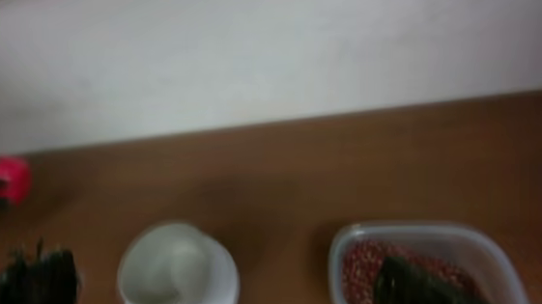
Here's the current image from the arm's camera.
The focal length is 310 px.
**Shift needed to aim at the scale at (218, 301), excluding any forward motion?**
0.015 m to the left, then 0.258 m down

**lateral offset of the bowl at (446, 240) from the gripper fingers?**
0.231 m to the right

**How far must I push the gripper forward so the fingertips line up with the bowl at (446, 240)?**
Around 0.193 m

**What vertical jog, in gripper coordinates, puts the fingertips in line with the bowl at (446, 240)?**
0.154 m down

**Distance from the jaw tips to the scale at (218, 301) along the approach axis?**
Around 0.202 m

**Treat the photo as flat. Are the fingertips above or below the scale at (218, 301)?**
Above

